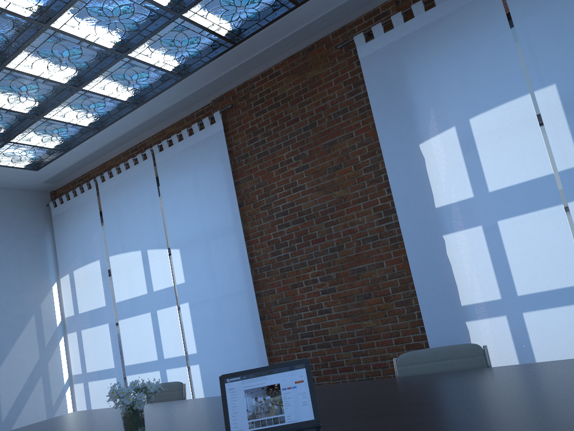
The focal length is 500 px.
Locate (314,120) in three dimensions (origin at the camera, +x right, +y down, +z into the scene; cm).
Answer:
(28, -120, 520)

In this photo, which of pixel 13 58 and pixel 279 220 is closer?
pixel 13 58

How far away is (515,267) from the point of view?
3987mm

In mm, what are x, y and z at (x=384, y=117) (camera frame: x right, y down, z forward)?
(917, -1108, 4658)

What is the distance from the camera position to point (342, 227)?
4.98m

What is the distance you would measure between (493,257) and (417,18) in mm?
2245

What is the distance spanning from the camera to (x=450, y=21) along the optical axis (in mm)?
4320

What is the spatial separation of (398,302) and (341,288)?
24.1 inches

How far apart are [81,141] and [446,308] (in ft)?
16.2

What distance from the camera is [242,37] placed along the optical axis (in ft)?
16.0

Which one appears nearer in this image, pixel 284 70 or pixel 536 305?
pixel 536 305

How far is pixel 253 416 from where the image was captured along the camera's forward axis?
202 cm

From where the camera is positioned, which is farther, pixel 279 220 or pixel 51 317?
pixel 51 317

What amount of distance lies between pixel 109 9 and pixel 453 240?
3.47m

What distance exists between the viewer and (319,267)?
5.13m

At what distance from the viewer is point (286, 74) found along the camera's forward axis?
5.41 metres

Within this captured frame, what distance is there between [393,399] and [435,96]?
3.00m

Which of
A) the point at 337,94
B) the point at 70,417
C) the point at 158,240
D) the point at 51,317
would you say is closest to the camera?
the point at 70,417

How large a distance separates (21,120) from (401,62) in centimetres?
419

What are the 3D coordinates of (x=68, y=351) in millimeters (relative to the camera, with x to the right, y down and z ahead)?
(-3367, 1786, 7641)

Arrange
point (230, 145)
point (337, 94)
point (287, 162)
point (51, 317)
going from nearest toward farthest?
point (337, 94) → point (287, 162) → point (230, 145) → point (51, 317)

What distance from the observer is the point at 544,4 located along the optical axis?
154 inches

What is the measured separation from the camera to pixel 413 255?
4.47 m
